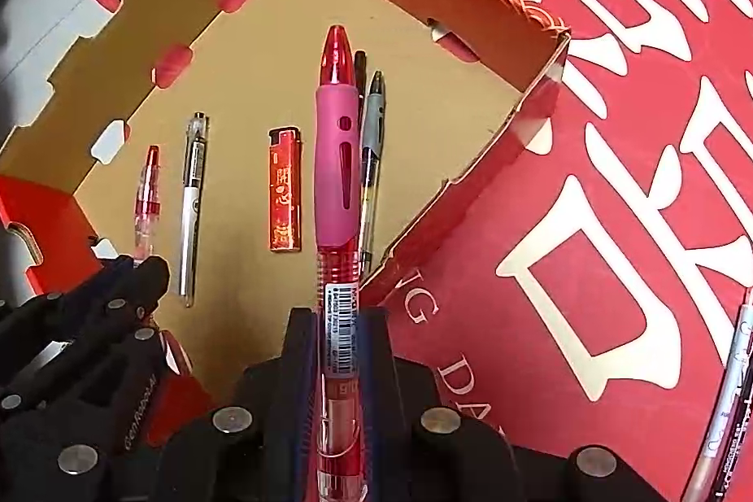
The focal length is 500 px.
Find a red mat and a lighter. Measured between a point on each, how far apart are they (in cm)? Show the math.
Red mat: pixel (740, 43), depth: about 24.1 cm
Lighter: pixel (282, 198), depth: about 30.3 cm
Offset across the image: about 31.5 cm
Depth offset = 30.3 - 24.1 = 6.2 cm
Straight-line distance = sqrt(offset across the image^2 + depth offset^2) = sqrt(31.5^2 + 6.2^2) = 32.1 cm
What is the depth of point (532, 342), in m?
0.253
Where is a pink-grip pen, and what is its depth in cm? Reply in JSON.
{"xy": [337, 158], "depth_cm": 12.2}
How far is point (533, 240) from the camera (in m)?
0.265
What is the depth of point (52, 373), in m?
0.131
